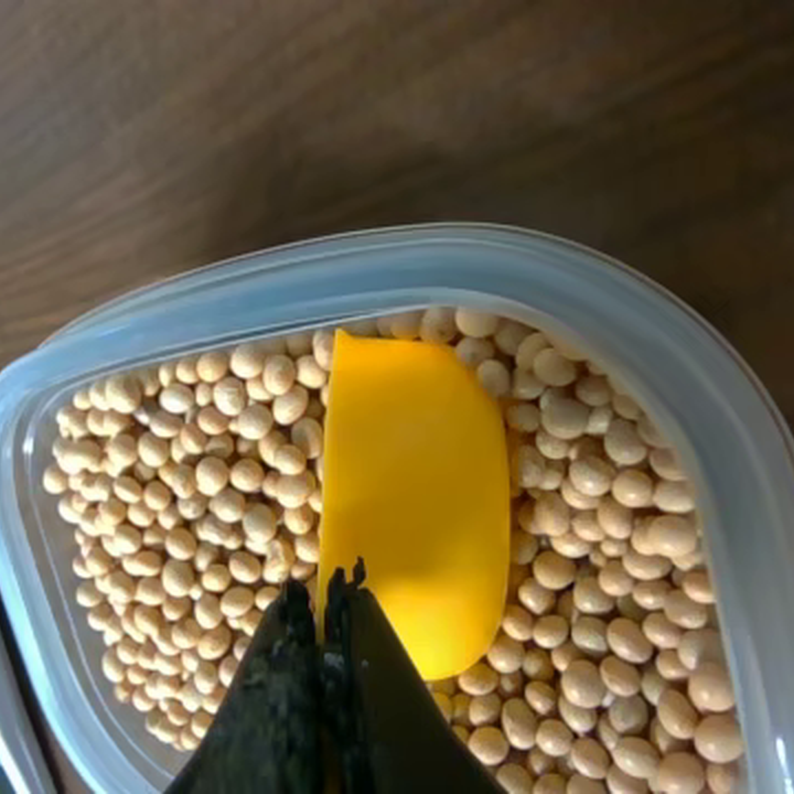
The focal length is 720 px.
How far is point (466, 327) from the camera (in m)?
0.11
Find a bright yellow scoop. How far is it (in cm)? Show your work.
Pixel: (417, 444)
Endpoints: (324, 502), (507, 511)
Span in the image = √((507 − 324)² + (511 − 502)²) = 183 px
True span ≈ 2.9 cm
Depth = focal length × true span / span in the image = 720 × 2.9 / 183 = 11.4 cm
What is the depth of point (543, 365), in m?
0.11
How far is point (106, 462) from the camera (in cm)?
16.2
